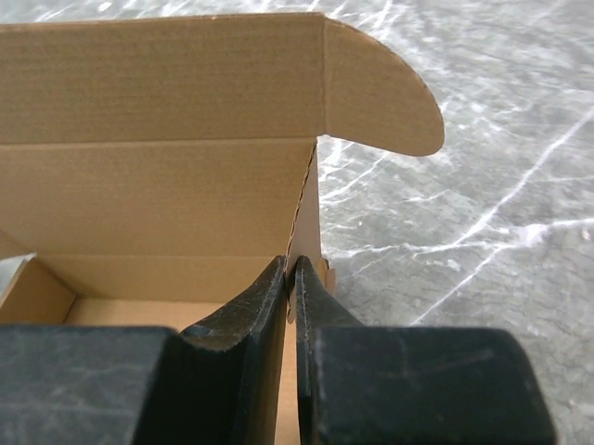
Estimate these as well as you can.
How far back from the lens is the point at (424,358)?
Estimated at 32 mm.
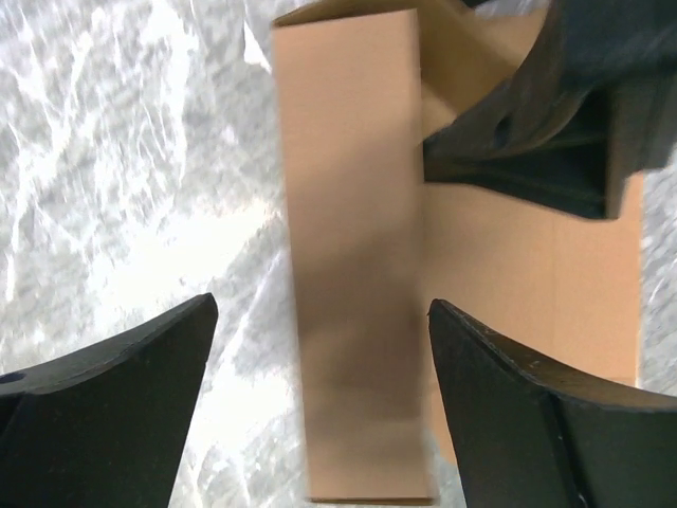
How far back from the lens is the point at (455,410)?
Estimated at 116 mm.
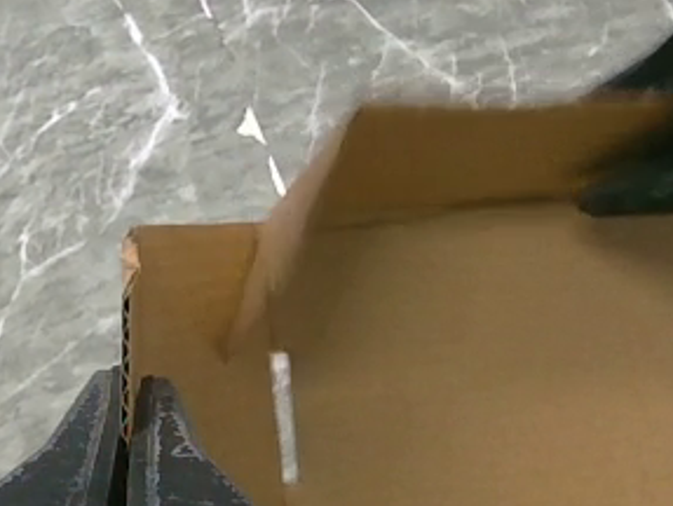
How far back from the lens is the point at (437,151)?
Estimated at 199 mm.
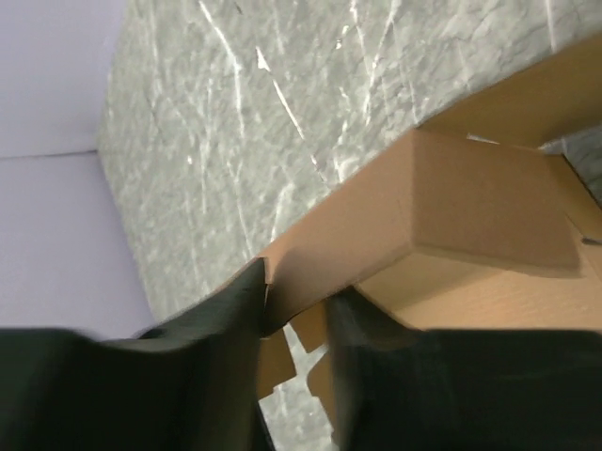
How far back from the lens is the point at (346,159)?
Estimated at 271 mm.
